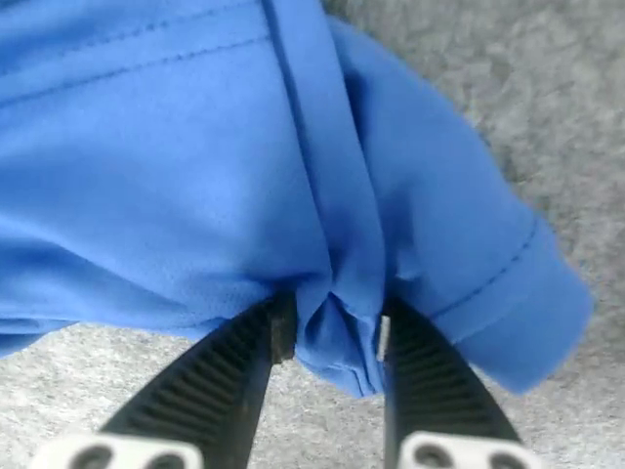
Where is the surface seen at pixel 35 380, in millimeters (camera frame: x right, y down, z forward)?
(-110, 56, 169)

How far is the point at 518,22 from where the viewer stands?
0.093 m

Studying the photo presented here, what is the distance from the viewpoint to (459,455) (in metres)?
0.073

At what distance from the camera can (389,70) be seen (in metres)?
0.092

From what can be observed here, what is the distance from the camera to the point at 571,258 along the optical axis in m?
0.125

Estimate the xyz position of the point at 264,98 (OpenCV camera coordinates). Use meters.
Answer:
(-0.013, -0.030, 0.096)

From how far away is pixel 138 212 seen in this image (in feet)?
0.361

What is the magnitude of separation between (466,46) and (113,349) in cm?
14.6

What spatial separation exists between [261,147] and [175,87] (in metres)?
0.022

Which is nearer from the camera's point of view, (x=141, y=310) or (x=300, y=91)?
(x=300, y=91)

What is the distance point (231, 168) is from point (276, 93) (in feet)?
0.068

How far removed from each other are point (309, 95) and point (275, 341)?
6.3 cm

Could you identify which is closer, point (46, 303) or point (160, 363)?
point (46, 303)

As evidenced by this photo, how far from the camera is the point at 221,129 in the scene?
100 millimetres

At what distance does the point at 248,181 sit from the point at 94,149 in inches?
1.44

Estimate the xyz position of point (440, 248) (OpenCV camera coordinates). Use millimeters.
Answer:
(29, 3, 108)

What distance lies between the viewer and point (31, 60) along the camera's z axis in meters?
0.097

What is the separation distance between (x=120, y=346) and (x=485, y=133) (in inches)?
5.38

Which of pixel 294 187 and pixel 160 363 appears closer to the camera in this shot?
pixel 294 187

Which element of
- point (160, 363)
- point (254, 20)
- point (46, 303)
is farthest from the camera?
point (160, 363)

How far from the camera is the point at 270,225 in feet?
0.362

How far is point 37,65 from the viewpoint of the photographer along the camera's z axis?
0.320 feet

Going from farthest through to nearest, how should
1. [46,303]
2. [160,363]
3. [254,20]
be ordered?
[160,363], [46,303], [254,20]
